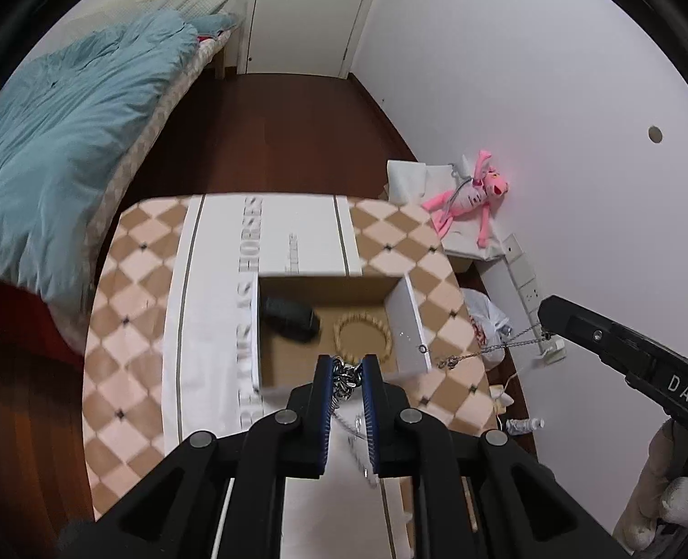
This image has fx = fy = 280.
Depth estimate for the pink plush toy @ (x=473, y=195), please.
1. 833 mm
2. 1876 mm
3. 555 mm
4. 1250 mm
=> 1.
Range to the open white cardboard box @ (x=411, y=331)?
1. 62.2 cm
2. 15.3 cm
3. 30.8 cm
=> 3.
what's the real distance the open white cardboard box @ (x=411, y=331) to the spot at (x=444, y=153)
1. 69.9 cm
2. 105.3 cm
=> 2.
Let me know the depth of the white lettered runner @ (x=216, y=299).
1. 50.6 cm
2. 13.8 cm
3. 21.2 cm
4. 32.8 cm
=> 4.
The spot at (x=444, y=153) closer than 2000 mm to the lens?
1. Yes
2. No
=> 1.
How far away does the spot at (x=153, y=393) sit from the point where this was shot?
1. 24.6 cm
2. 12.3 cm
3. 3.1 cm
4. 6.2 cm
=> 1.
